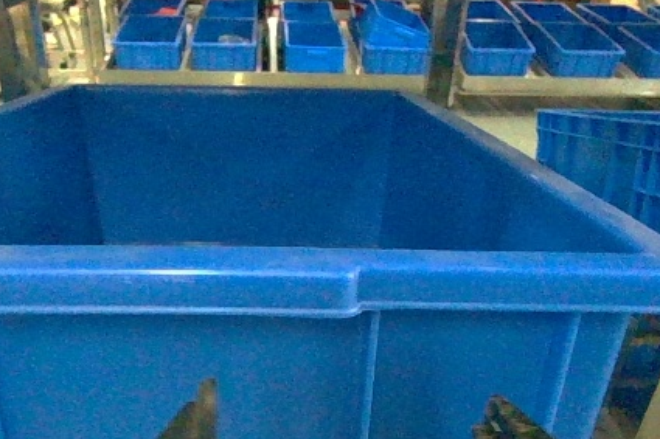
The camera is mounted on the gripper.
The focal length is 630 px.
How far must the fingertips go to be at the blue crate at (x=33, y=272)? 4.8 in.
